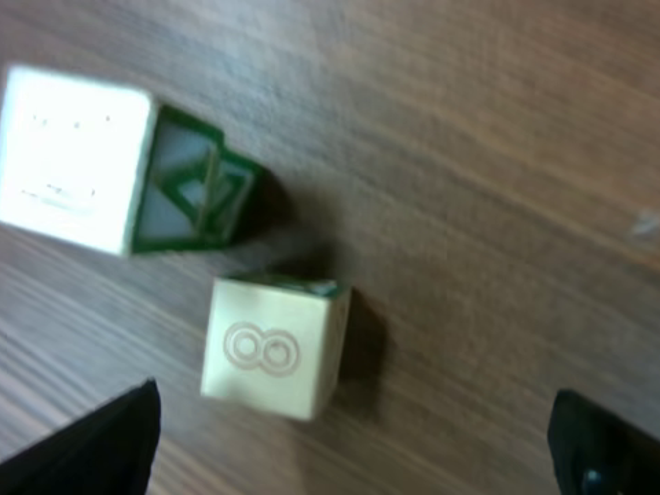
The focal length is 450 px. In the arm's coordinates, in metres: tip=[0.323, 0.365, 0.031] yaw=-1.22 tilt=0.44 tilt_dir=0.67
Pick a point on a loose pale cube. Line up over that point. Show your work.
Loose pale cube: pixel (274, 343)
Going straight down, the gripper lands at: (374, 359)
Offset right in the picture ≈ -0.020 m
Offset up in the picture ≈ 0.013 m
Picture right, in the arm's axes = (cos(yaw), sin(yaw)) = (cos(-1.22), sin(-1.22)) = (0.344, -0.939)
Picture up, in the arm's axes = (-sin(yaw), cos(yaw)) = (0.939, 0.344)
Move = offset right × picture right + offset up × picture up = -0.020 × (0.344, -0.939) + 0.013 × (0.939, 0.344) = (0.005, 0.023) m
New position = tip + move = (0.323, 0.365) + (0.005, 0.023) = (0.328, 0.388) m
Length of the move = √(0.005² + 0.023²) = 0.024 m
Lined up before the move (within 0.02 m)? 0.024 ≥ 0.02, so no
